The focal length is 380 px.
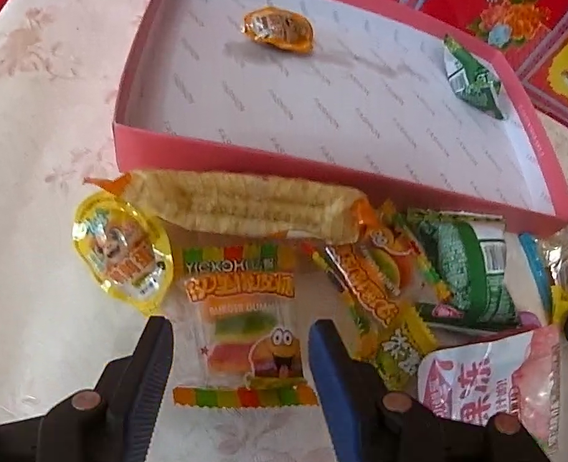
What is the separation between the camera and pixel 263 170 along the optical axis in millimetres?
149

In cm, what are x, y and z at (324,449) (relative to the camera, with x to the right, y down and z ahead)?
(1.8, 8.5, 13.1)

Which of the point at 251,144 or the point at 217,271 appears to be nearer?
the point at 217,271

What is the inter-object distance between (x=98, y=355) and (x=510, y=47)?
14.97 inches

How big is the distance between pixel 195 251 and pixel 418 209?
0.110 m

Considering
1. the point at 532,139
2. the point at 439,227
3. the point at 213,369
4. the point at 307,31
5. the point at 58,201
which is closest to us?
the point at 213,369

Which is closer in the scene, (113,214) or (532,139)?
(113,214)

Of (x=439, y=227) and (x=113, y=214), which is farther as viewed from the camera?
(x=439, y=227)

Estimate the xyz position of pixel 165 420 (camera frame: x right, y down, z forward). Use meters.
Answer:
(-0.041, 0.068, 0.120)

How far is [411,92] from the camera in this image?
24.5 centimetres

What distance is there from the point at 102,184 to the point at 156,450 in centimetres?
9.4

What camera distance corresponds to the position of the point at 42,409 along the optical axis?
10.6cm

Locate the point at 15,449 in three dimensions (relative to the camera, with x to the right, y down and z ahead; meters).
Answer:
(-0.055, 0.047, 0.055)

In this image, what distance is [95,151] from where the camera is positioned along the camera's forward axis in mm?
157

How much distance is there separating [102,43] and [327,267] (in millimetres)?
180

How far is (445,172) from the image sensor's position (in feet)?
0.720

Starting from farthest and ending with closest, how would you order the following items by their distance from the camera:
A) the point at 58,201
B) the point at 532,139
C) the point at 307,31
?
the point at 532,139 > the point at 307,31 > the point at 58,201

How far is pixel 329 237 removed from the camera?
0.135 m

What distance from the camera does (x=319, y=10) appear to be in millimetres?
251

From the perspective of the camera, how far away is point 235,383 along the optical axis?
4.54 inches

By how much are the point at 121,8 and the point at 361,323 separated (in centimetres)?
23.8

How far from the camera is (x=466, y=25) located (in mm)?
260

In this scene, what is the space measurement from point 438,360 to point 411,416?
73 millimetres
